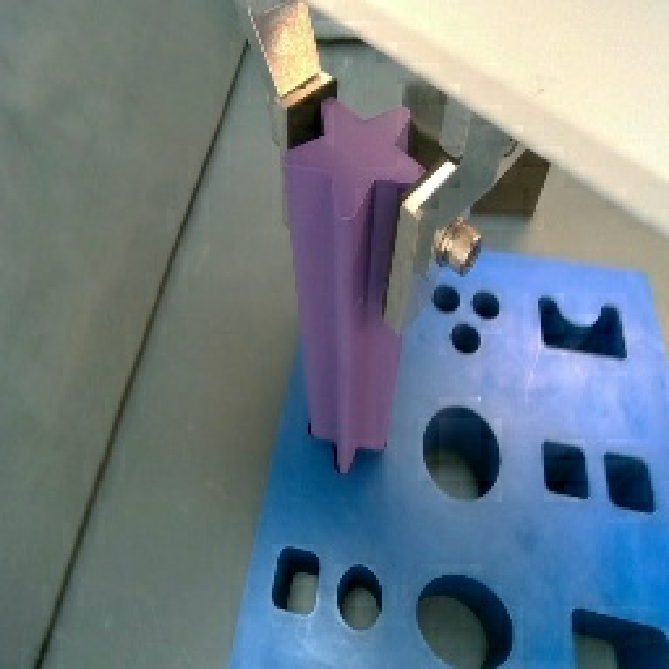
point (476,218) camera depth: 37.9 cm
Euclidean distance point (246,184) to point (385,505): 29.3 cm
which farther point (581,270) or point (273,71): Point (581,270)
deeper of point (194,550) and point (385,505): Point (194,550)
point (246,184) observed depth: 41.8 cm
